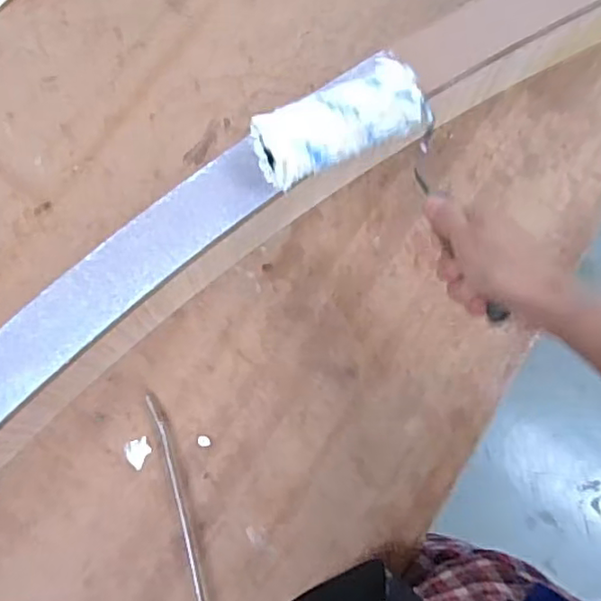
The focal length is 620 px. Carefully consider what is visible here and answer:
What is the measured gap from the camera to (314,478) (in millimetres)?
579

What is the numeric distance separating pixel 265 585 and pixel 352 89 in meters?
0.424

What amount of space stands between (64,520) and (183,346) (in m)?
0.187

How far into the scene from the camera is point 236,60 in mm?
674

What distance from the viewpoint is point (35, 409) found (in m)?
0.555

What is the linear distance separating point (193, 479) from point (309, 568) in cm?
12.3

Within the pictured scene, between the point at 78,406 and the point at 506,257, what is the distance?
0.391 meters

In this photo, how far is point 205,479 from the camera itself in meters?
0.568

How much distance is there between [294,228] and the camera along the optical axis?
636mm

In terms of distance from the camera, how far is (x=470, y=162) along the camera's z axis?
26.28 inches

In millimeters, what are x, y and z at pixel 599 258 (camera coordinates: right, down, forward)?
(635, -97, 1466)

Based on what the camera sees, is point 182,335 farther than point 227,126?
No

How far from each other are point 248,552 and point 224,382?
14.8cm

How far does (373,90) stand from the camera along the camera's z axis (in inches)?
19.94

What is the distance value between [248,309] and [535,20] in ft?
1.249

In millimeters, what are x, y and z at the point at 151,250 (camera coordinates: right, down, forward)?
(-129, -42, 507)

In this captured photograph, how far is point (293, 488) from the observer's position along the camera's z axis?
1.887 ft

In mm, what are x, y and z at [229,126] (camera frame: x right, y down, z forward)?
(-81, -188, 654)

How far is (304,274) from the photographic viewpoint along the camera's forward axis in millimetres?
625

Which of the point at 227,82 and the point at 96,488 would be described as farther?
the point at 227,82
